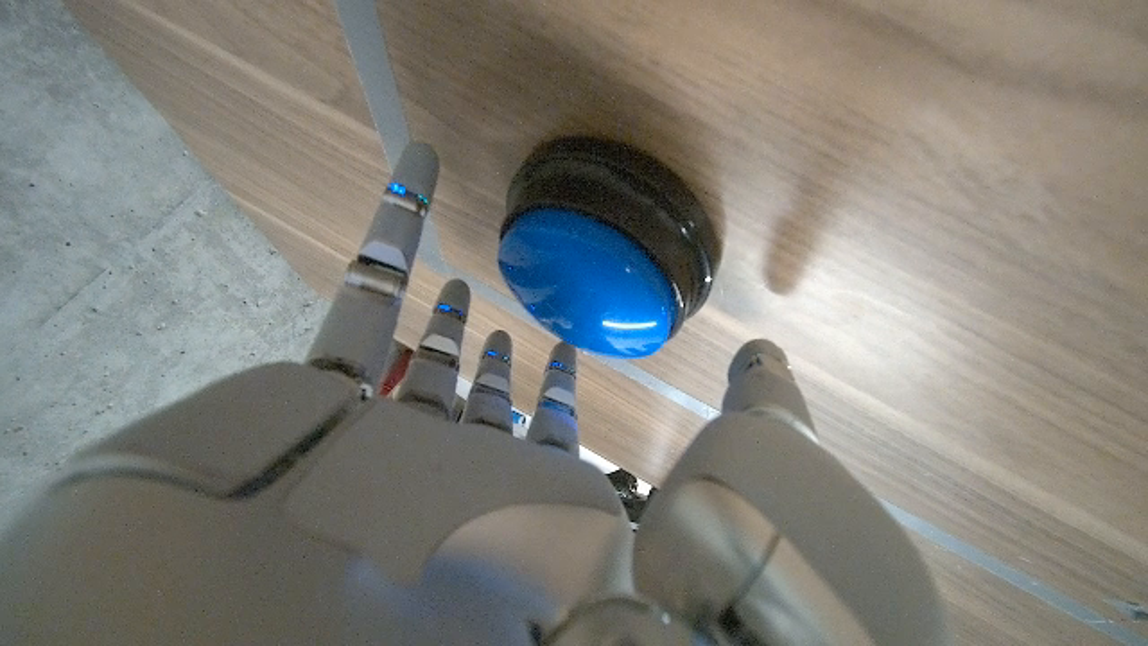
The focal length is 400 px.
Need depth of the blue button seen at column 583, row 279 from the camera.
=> 13.7 centimetres.
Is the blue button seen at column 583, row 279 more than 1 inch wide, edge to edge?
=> Yes.
